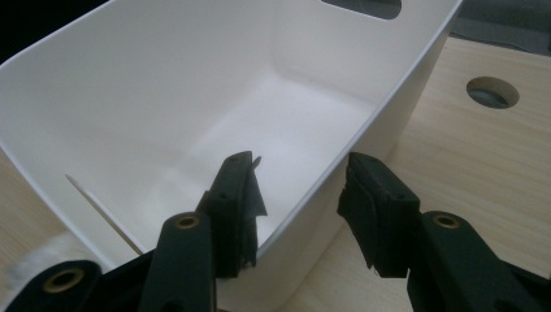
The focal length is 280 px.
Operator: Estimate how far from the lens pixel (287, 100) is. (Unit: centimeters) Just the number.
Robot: 30.9
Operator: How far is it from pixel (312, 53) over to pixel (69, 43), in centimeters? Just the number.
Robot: 21.3
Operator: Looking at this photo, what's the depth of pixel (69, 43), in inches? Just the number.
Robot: 7.6
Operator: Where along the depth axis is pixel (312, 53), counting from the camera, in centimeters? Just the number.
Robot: 30.0
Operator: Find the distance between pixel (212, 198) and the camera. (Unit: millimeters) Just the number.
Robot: 72
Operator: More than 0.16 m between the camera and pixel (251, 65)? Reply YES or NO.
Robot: YES.
